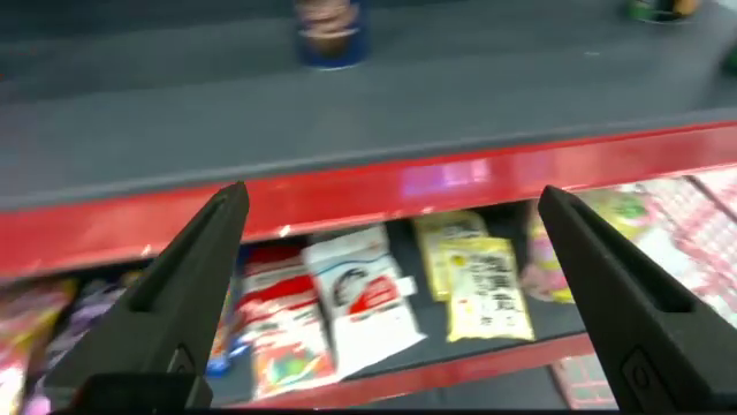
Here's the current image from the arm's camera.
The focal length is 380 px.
What's the depth of the surface at (404, 156) in this frame, in cm? Round it. -> 26 cm.
How far from the surface at (370, 210) is the surface at (681, 50), in cm? Round it. -> 36 cm.
Is the surface at (681, 50) more in the foreground than the surface at (565, 113)? (Y/N) -> N.
Depth reading at the surface at (263, 136), in cm? Round it. -> 28 cm.
Which sits closer to the camera, the surface at (468, 351) or the surface at (370, 210), in this frame? -> The surface at (370, 210).
